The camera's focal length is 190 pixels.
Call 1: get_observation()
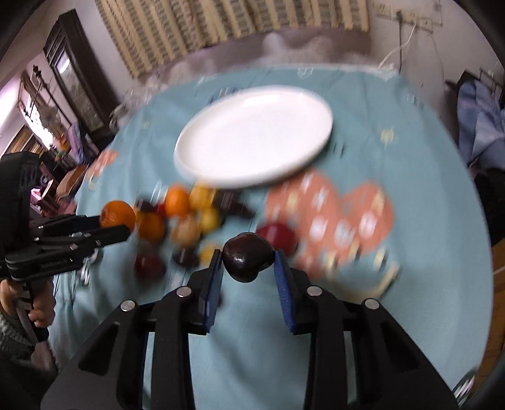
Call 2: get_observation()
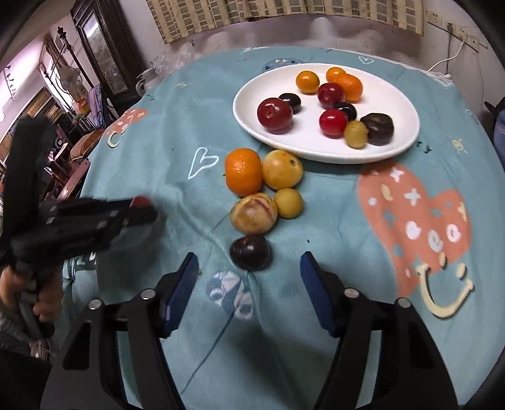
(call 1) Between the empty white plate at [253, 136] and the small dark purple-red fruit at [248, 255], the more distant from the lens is the empty white plate.
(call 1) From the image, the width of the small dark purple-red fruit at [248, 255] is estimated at 1.3 inches.
